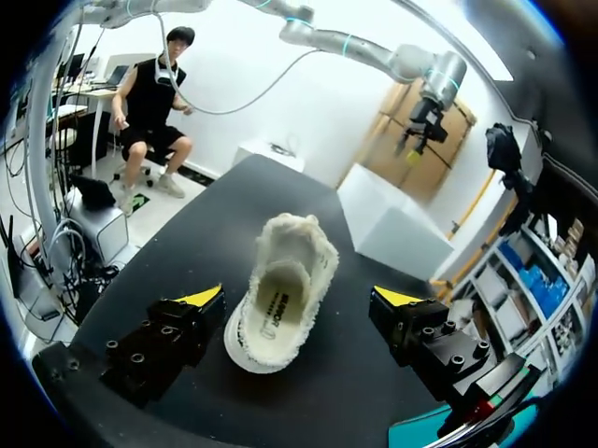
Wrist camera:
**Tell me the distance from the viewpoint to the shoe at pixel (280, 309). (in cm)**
Approx. 21.3 centimetres.

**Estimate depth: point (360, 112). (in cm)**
Approx. 133.8 centimetres.

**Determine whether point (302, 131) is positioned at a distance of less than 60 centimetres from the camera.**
No.

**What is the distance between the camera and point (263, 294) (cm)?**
Approx. 21.7 centimetres.

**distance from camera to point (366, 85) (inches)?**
Approx. 48.3 inches.

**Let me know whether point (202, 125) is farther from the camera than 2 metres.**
No.

